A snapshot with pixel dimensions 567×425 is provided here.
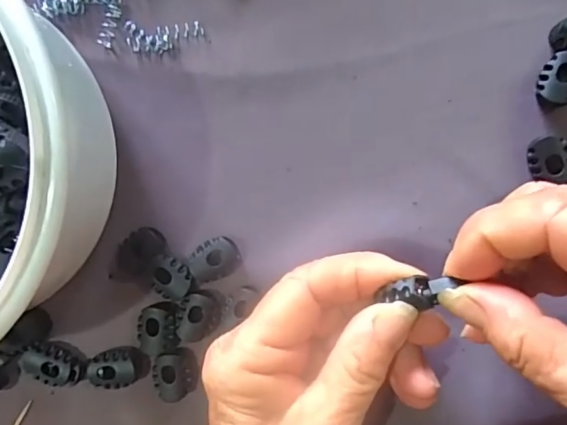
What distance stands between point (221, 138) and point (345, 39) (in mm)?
70

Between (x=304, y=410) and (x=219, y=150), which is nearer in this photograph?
(x=304, y=410)

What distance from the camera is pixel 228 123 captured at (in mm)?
221

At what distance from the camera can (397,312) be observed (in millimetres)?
170

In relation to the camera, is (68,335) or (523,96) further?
(68,335)

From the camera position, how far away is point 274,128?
0.221m

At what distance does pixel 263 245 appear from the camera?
0.736 feet

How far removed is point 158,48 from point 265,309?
4.95 inches

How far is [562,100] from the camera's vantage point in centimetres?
19.9

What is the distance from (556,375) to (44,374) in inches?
8.24

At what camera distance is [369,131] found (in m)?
0.215

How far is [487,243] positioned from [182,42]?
15.5 cm

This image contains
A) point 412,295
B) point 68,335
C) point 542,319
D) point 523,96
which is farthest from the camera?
point 68,335

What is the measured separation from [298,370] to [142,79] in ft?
0.466

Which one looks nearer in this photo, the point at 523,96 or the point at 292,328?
the point at 292,328

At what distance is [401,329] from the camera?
17.0 cm

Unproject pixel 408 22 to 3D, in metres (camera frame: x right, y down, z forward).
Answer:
(0.055, -0.083, 0.212)

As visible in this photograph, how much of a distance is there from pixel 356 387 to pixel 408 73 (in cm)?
13.2

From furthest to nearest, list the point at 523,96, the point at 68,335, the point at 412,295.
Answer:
the point at 68,335 → the point at 523,96 → the point at 412,295

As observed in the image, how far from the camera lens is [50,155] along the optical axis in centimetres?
15.5

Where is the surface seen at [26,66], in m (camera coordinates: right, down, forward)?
(-0.075, -0.043, 0.150)

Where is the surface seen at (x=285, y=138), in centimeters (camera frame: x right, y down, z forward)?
(0.1, -3.3, 22.0)

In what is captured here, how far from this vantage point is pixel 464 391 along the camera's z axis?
219 mm
